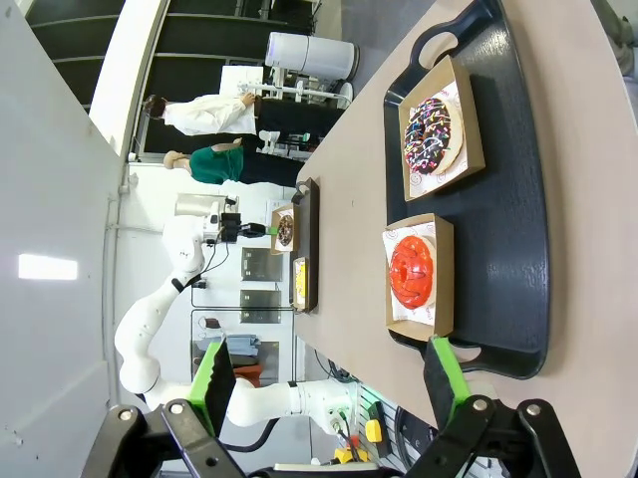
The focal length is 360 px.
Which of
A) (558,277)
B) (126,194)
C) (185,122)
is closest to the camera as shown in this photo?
(558,277)

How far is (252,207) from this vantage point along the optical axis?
14.897 feet

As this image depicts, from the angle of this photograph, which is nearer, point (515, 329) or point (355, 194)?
point (515, 329)

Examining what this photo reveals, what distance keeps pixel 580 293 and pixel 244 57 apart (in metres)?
5.38

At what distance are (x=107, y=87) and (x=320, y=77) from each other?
3.08m

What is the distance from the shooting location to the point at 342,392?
106.2 cm

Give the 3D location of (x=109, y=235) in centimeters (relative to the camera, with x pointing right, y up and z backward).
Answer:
(-260.8, 15.0, -394.9)

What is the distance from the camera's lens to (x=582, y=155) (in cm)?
23.2

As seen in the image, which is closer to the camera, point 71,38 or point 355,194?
point 355,194

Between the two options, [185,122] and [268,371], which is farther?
[268,371]

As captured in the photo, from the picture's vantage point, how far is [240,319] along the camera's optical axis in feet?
14.54

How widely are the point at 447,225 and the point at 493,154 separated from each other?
9.7cm

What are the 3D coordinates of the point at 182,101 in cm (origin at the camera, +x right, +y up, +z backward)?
(-189.3, 202.5, -446.6)

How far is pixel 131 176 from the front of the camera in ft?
14.03

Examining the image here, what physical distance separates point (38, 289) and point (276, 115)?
2.34 metres

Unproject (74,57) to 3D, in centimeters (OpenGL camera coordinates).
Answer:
(-362.1, 280.7, -390.3)

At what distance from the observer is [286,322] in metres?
4.53

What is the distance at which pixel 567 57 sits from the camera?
23.1cm

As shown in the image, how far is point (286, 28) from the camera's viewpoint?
474.4 centimetres

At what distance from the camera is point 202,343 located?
4.31 metres

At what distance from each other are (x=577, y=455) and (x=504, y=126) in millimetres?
313

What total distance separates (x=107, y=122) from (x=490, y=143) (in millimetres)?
4982

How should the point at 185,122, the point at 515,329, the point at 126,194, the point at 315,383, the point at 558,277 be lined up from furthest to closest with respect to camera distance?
the point at 126,194 → the point at 185,122 → the point at 315,383 → the point at 515,329 → the point at 558,277
